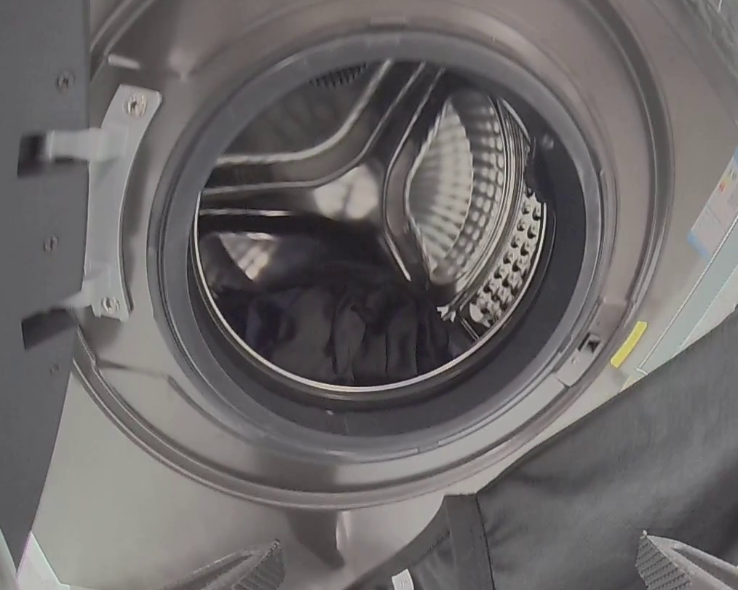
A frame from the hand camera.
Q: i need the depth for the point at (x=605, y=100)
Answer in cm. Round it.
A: 22 cm.
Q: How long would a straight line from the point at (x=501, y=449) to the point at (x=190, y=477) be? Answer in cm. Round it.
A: 29 cm.
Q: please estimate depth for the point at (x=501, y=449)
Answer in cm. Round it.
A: 35 cm.
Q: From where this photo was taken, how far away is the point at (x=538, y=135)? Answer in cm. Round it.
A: 24 cm.
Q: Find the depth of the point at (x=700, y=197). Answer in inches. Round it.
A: 10 in.
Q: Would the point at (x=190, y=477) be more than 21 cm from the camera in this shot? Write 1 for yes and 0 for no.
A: 1
